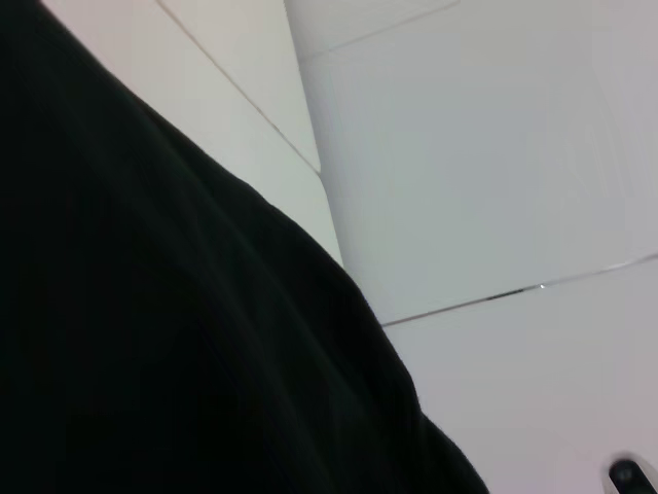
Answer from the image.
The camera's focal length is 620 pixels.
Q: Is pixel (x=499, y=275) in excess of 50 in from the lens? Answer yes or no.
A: no
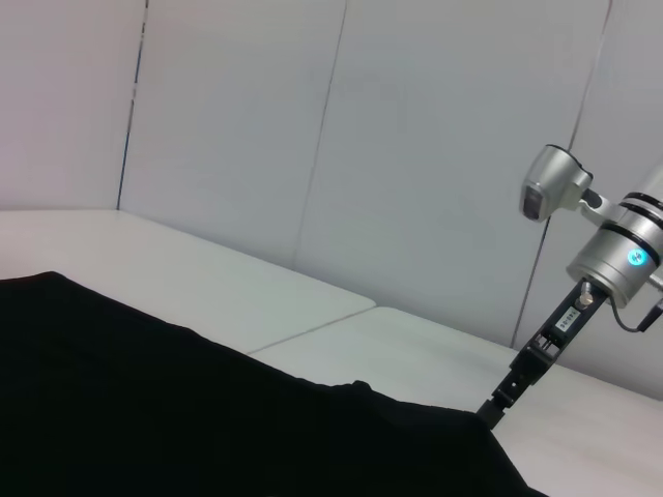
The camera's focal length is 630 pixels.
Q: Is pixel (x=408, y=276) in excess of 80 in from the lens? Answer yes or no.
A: no
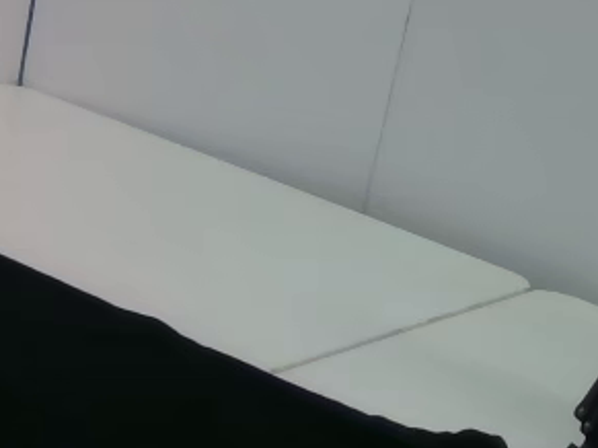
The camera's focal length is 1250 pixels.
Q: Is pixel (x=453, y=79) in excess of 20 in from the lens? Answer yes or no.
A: yes
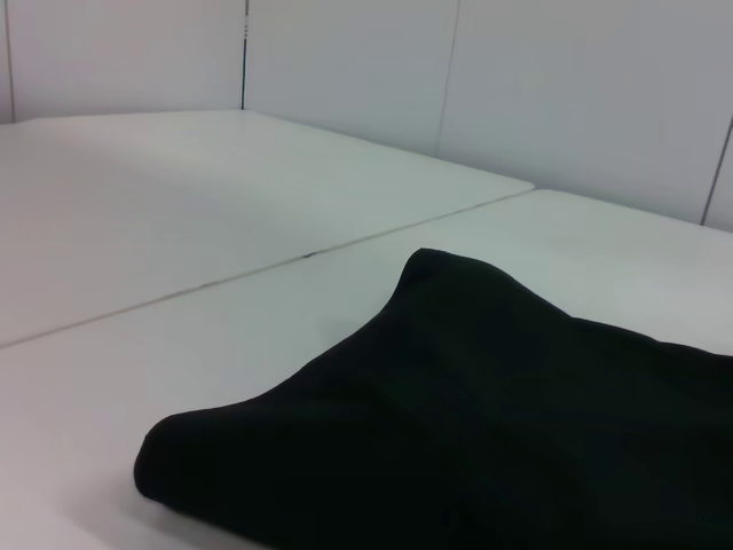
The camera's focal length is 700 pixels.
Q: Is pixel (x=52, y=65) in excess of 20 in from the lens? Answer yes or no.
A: yes
